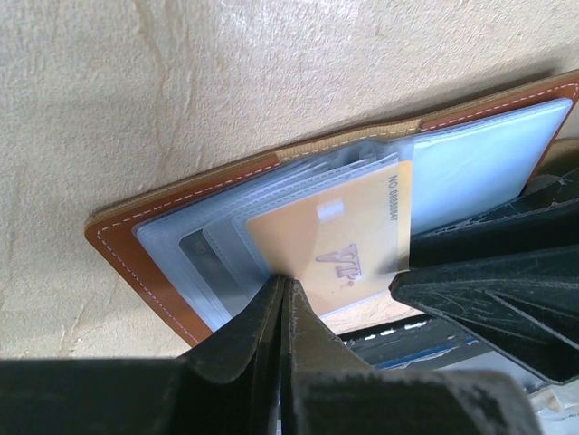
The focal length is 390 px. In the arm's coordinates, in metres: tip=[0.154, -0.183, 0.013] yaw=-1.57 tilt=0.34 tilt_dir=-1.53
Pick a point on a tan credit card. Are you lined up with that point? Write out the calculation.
Tan credit card: at (331, 239)
Spot straight below the gripper: (274, 260)
Gap right in the picture ≈ 0.018 m
Gap up in the picture ≈ 0.019 m
Picture right, in the arm's axes = (cos(yaw), sin(yaw)) = (cos(-1.57), sin(-1.57)) = (0.001, -1.000)
Picture up, in the arm's axes = (-sin(yaw), cos(yaw)) = (1.000, 0.001)
Move = gap right × picture right + gap up × picture up = 0.018 × (0.001, -1.000) + 0.019 × (1.000, 0.001) = (0.019, -0.018) m
Target = tip + move = (0.154, -0.183) + (0.019, -0.018) = (0.173, -0.201) m
Length of the move = √(0.019² + (-0.018)²) = 0.026 m
Lined up (within 0.02 m)? 0.026 ≥ 0.02, so no
